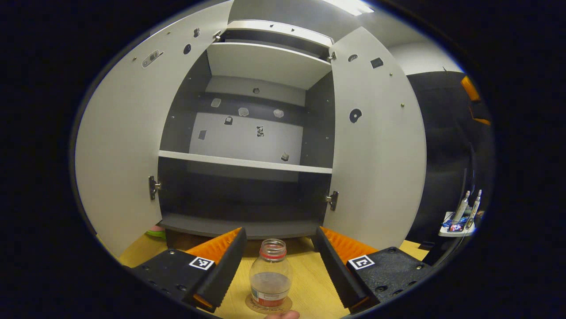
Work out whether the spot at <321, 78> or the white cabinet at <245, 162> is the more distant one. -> The spot at <321, 78>
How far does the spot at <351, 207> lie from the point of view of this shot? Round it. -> 0.29 metres
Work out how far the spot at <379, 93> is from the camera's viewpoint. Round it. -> 0.22 metres
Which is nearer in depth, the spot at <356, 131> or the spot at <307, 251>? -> The spot at <356, 131>
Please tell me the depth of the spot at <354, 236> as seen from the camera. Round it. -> 0.26 metres
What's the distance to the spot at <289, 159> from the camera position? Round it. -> 0.63 metres
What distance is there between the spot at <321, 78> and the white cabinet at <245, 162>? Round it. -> 0.51 metres
